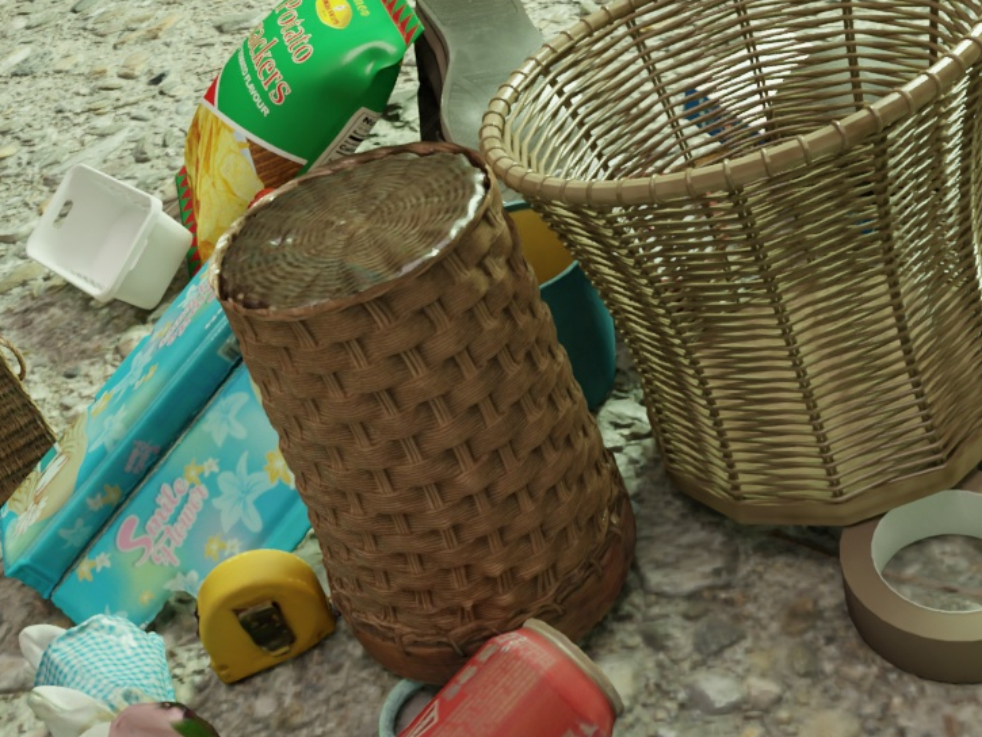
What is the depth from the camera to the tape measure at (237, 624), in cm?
60.3
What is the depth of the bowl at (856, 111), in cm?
72.4
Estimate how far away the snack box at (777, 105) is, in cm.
78.1
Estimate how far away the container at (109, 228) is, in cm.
90.3
